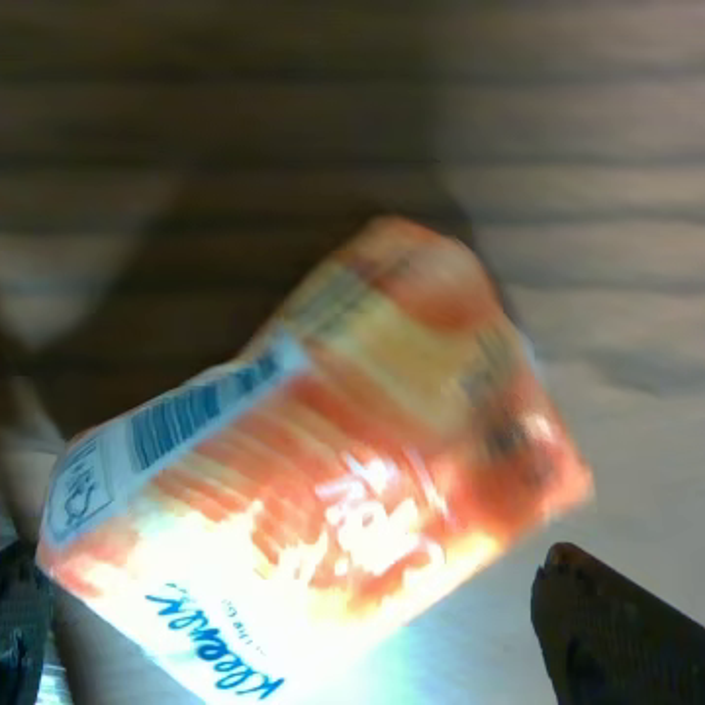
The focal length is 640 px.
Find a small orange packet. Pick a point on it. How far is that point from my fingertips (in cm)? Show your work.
Where the fingertips would meet: pixel (282, 577), depth ≈ 9.5 cm
Small orange packet: pixel (294, 498), depth ≈ 8.3 cm
Ahead = object depth - fingertip depth = 8.3 - 9.5 = -1.2 cm
Right of the fingertips ≈ 0.2 cm
Down from the fingertips ≈ -1.5 cm
Total distance = √(ahead² + right² + down²) = √((-1.2)² + 0.2² + (-1.5)²) = 1.9 cm
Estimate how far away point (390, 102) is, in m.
0.103
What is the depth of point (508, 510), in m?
0.093
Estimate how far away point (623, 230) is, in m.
0.119
